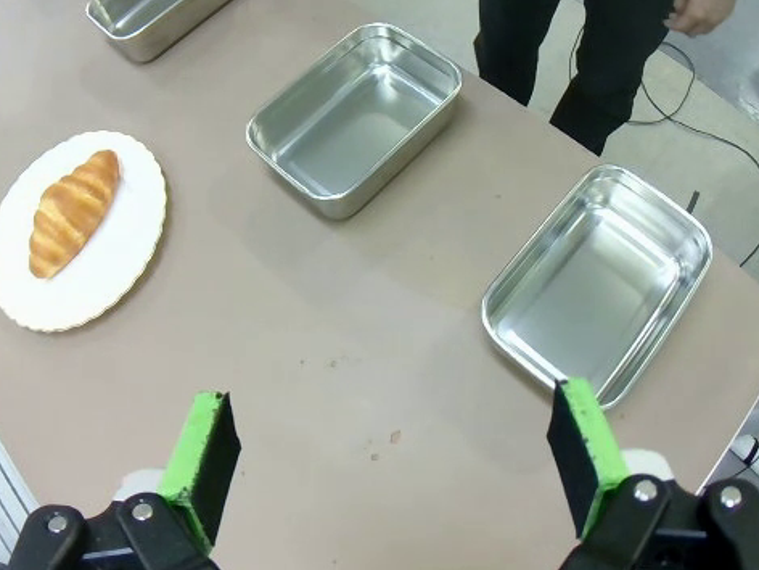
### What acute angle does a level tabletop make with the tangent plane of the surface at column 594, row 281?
Around 1 degree

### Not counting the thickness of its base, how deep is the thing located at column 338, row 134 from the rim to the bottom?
Around 5.3 cm

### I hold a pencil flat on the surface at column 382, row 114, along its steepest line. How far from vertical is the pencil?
Around 87 degrees

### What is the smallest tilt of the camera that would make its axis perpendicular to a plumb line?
Around 69 degrees

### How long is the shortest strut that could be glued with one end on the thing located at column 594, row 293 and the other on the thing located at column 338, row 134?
Around 12.7 cm

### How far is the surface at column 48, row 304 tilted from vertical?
Around 82 degrees

